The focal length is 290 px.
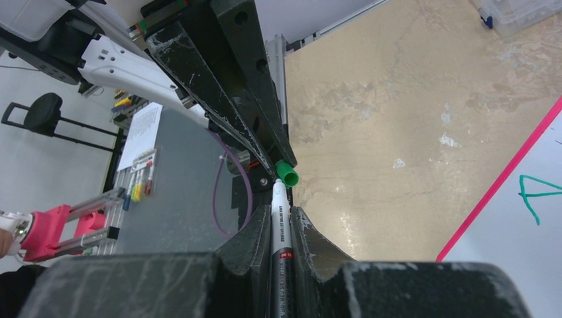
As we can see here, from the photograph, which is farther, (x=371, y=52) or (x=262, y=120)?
(x=371, y=52)

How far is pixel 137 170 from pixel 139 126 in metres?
0.180

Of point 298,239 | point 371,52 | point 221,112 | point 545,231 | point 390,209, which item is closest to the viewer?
point 298,239

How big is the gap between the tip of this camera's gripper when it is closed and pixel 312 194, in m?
0.328

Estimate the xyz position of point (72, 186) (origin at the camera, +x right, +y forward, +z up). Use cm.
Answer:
(-171.7, 228.7, -18.9)

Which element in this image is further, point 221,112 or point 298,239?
point 221,112

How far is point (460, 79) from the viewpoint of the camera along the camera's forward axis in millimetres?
413

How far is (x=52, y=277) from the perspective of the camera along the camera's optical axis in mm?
34

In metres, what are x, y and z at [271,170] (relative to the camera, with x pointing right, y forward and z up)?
(-0.011, 0.214, -0.006)

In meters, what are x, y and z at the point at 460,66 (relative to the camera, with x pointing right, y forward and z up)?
(0.257, 0.420, 0.142)

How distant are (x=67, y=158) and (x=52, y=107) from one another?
47.5cm

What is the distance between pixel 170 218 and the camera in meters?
0.635

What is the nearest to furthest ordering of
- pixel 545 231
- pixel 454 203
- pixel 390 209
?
pixel 545 231 < pixel 454 203 < pixel 390 209

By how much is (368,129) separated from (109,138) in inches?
107.70

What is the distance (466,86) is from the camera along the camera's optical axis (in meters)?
0.404

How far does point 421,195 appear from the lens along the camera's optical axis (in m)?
0.380

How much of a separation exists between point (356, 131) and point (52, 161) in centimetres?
258.4

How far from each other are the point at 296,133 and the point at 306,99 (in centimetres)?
7.6

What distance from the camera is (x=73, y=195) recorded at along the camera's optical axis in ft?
7.498

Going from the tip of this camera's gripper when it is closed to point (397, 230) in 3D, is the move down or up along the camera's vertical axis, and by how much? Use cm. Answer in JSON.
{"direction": "down", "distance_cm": 6.4}

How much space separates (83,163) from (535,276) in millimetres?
2862

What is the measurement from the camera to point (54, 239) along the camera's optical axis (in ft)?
2.744

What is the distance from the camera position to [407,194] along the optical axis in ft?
1.282

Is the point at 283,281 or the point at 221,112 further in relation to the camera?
the point at 221,112

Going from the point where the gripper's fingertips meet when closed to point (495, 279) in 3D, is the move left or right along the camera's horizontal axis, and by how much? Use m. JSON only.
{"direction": "right", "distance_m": 0.027}

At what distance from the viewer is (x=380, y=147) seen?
1.445 feet

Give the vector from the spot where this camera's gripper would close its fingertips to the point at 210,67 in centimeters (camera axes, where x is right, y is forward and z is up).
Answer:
(-4.4, 2.7, 8.5)
